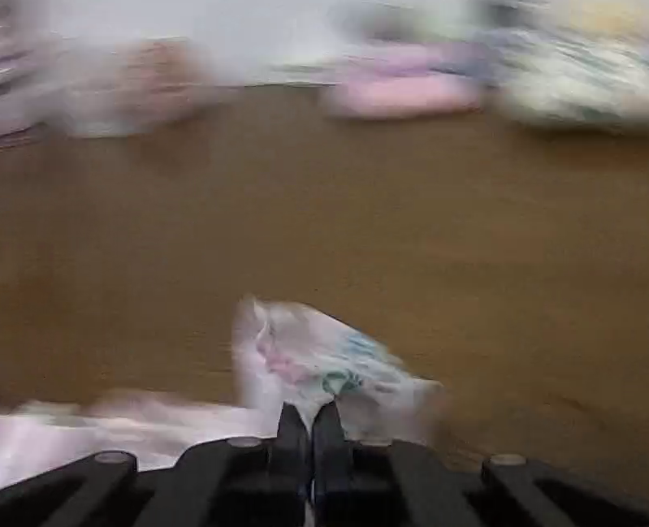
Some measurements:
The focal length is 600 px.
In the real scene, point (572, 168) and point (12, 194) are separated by 58.8 centimetres, point to point.
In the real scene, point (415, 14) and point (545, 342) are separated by 54.0 centimetres, point to point.
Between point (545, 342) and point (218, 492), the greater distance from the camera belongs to point (545, 342).
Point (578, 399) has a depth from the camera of 24.7 centimetres.
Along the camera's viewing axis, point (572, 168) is 43.0 centimetres out.
